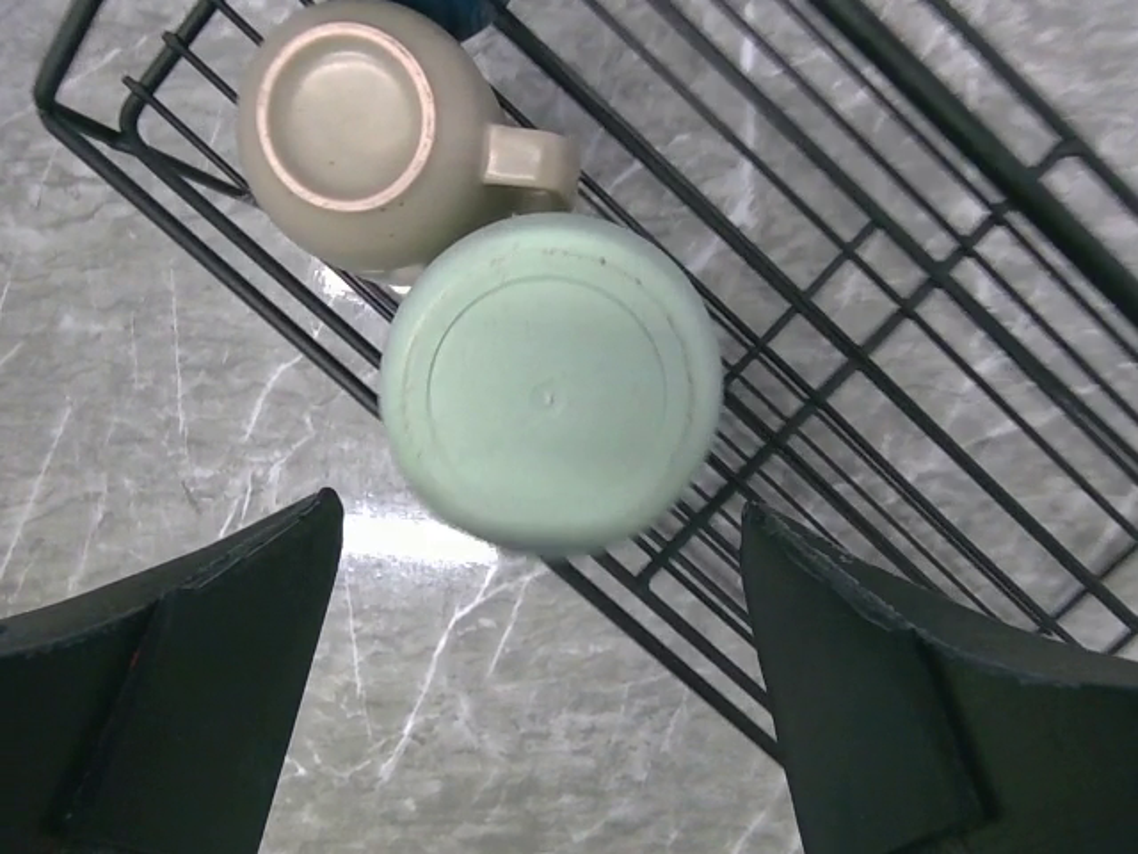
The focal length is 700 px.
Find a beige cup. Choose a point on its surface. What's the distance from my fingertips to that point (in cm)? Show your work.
Where the fingertips would meet: pixel (538, 514), depth ≈ 14.9 cm
Beige cup: pixel (377, 146), depth ≈ 15.2 cm
Forward = object depth − fingertip depth = 15.2 − 14.9 = 0.3 cm
Right of the fingertips ≈ -3.5 cm
Down from the fingertips ≈ -8.0 cm
Straight-line distance = √(forward² + right² + down²) = √(0.3² + (-3.5)² + (-8.0)²) = 8.7 cm
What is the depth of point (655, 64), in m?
0.333
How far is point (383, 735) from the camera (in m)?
0.384
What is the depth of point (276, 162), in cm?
15.2
